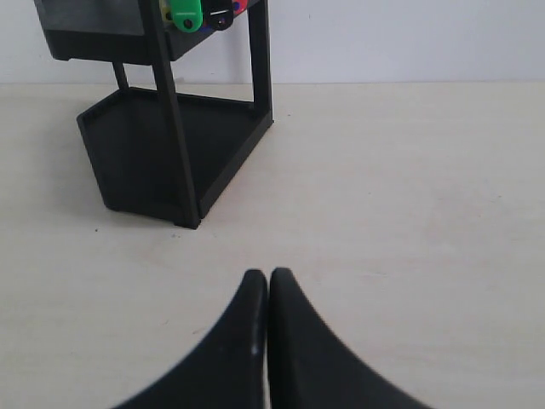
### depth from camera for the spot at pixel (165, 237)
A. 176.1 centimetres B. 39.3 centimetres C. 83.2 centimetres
B.

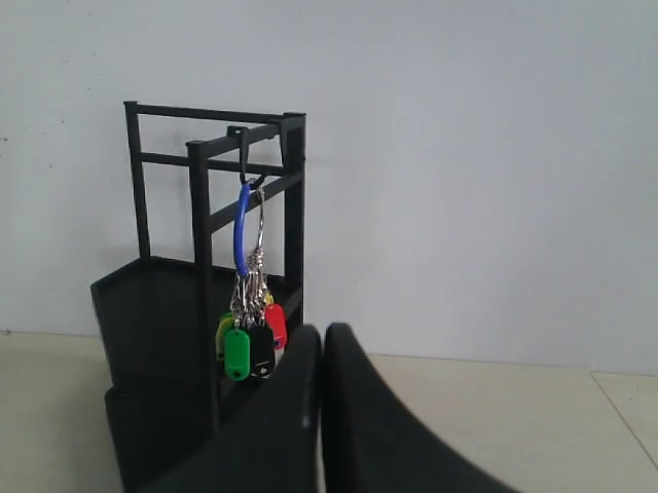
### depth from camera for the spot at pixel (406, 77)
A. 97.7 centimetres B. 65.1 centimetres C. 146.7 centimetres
B.

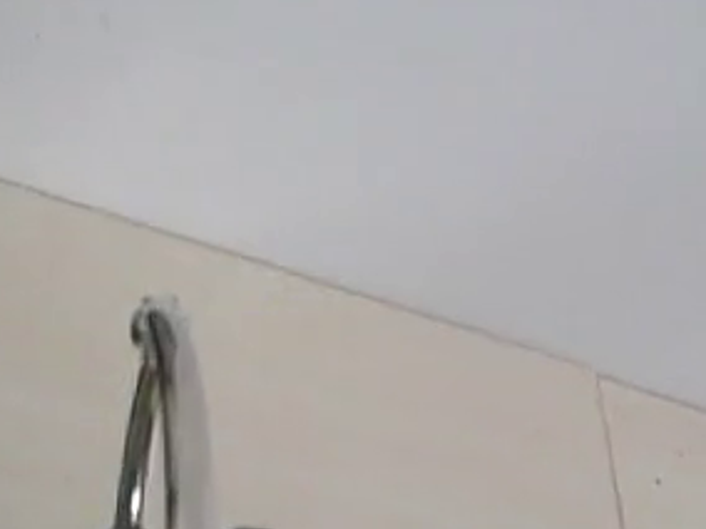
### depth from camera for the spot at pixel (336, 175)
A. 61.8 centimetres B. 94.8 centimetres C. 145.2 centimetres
A.

